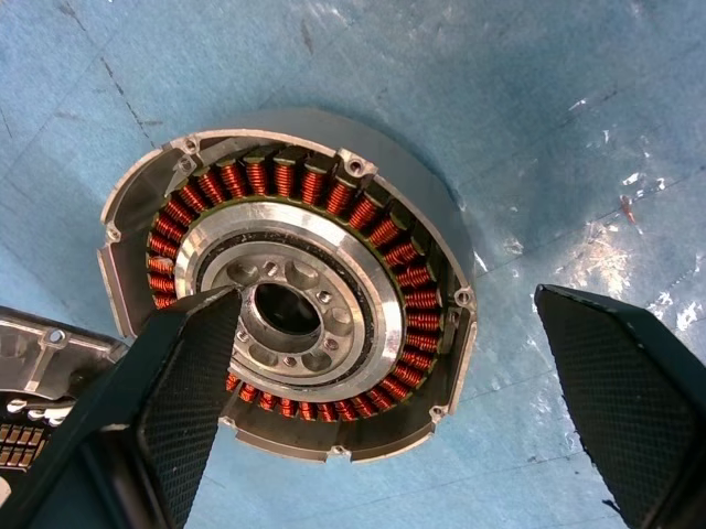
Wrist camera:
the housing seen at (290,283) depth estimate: 10.5 centimeters
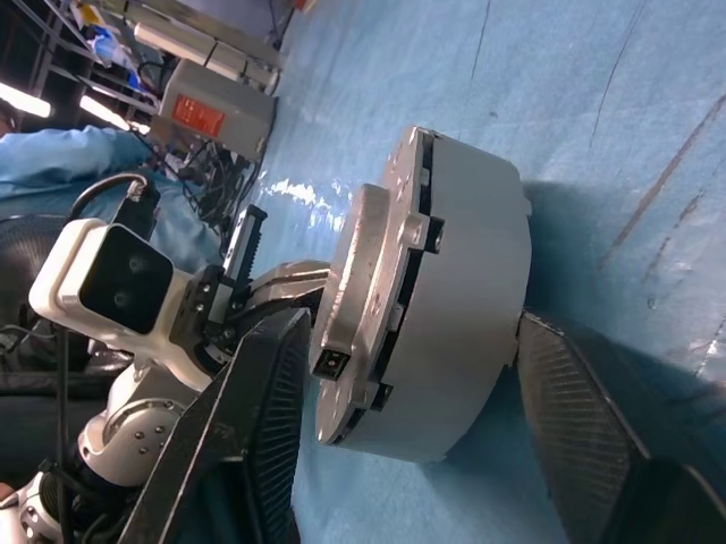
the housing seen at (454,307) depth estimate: 9.5 centimeters
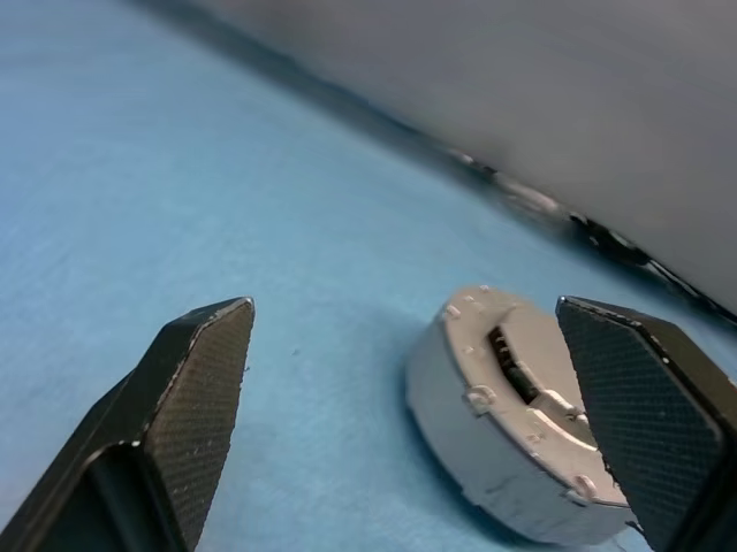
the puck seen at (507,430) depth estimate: 15.4 centimeters
